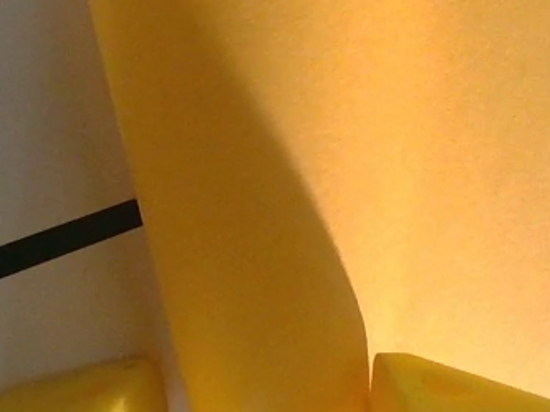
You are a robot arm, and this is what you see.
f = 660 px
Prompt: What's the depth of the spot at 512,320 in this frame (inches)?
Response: 5.1

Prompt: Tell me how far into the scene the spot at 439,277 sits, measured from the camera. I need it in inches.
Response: 4.5

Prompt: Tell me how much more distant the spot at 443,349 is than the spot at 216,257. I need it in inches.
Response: 1.3

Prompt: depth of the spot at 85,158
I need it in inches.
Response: 3.1

